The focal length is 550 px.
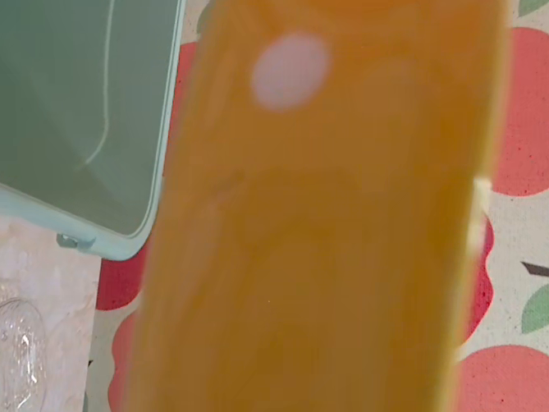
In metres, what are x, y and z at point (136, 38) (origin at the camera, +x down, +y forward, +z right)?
(-0.116, 0.391, -0.103)

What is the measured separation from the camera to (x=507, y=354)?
647mm

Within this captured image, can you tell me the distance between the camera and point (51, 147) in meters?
0.374

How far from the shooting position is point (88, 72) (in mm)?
388

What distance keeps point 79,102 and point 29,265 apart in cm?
21.8

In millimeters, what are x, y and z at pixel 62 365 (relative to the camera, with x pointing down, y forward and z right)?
(166, 597, -240)

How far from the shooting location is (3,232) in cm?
48.5

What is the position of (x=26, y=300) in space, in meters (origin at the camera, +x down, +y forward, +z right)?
(0.088, 0.526, -0.250)

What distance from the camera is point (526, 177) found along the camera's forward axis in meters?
0.669

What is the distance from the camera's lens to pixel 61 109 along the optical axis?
15.03 inches

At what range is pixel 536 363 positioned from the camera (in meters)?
0.641

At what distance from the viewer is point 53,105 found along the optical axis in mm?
383

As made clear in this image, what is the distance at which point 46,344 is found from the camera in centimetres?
56.3
